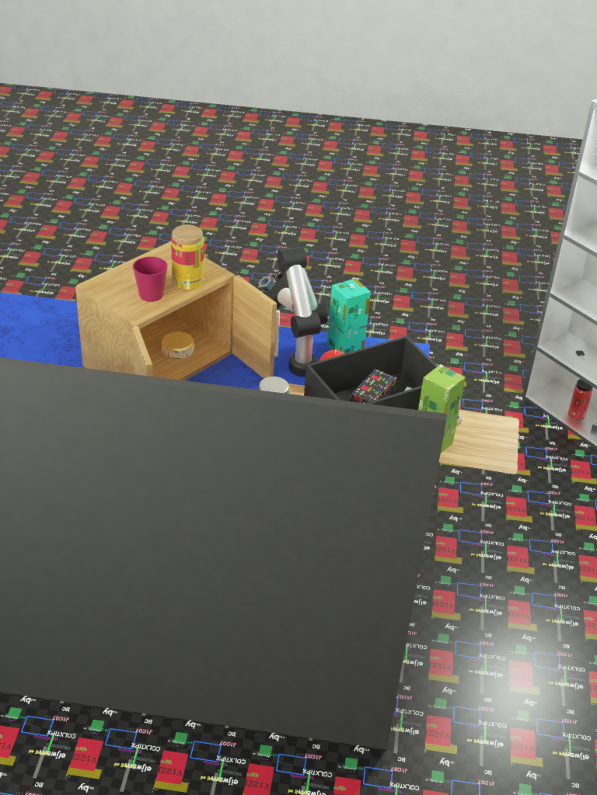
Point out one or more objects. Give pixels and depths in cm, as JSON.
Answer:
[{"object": "box", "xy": [348, 316], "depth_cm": 285.8}, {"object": "can", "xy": [178, 345], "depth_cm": 287.1}]

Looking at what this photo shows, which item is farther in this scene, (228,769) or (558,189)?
(558,189)

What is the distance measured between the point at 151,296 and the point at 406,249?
2.17 meters

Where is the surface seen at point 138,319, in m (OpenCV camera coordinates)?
(-0.383, -0.187, 2.608)

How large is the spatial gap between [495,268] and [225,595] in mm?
2512

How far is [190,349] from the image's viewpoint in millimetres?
2879

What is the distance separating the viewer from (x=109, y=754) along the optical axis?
2703 millimetres

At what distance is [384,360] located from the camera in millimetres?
2839

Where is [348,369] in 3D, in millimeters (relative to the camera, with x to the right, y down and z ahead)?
(129, -73, 2790)

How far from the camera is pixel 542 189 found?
5.11 meters

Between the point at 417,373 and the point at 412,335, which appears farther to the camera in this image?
the point at 412,335

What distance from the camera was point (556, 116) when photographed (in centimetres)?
549.0

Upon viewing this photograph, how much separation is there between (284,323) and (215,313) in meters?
1.29

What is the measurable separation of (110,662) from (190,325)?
0.93 metres

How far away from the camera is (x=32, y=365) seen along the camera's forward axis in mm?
2123

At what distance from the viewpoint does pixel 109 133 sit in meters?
5.32

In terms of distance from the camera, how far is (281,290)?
9.702 feet

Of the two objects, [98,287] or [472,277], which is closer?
[98,287]
